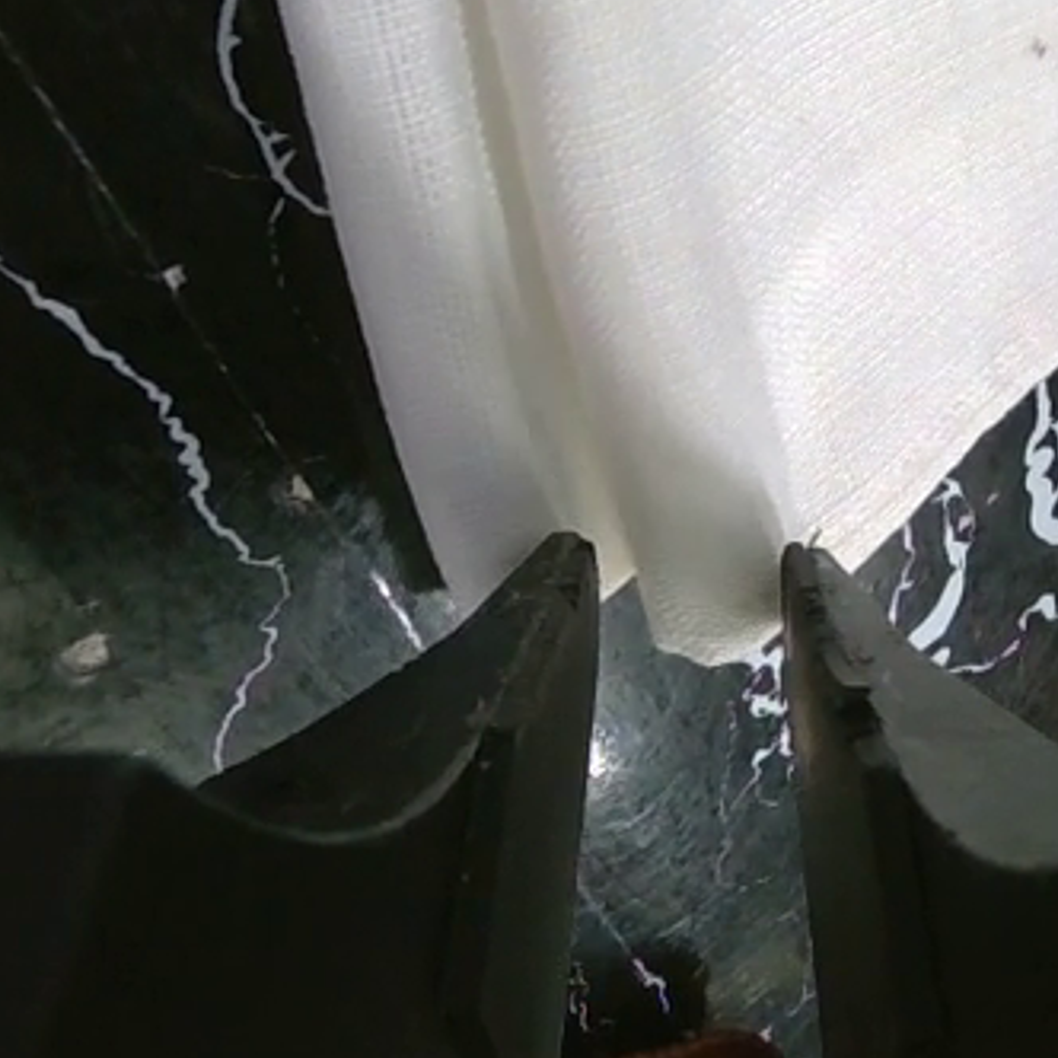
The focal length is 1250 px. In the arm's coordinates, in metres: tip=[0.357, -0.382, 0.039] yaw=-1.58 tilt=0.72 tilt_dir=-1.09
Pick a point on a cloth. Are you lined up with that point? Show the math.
Cloth: pixel (811, 14)
Going straight down, the gripper lands at: (663, 533)
Error right in the picture ~ 0.028 m
Error up in the picture ~ 0.057 m
Picture right, in the arm's axes = (cos(yaw), sin(yaw)) = (cos(-1.58), sin(-1.58)) = (-0.009, -1.000)
Picture up, in the arm's axes = (-sin(yaw), cos(yaw)) = (1.000, -0.009)
Move = error right * picture right + error up * picture up = 0.028 * (-0.009, -1.000) + 0.057 * (1.000, -0.009) = (0.057, -0.029) m
Target = tip + move = (0.357, -0.382) + (0.057, -0.029) = (0.414, -0.411) m
Length of the move = sqrt(0.057**2 + (-0.029)**2) = 0.064 m
Lined up (within 0.02 m)? 0.064 >= 0.02, so no
